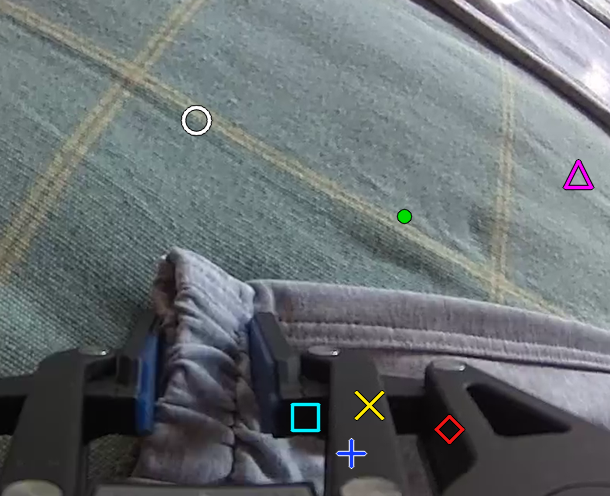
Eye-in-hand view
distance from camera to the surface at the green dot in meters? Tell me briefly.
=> It's 0.216 m away.
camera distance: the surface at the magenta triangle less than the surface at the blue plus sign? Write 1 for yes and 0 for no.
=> 0
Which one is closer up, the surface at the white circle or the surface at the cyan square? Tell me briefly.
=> The surface at the cyan square, by the look of it.
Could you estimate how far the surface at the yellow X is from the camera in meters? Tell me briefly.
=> About 0.089 m.
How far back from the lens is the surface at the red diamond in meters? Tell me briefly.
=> I'd estimate 0.087 m.
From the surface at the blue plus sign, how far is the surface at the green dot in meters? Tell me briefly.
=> Around 0.149 m, point to point.
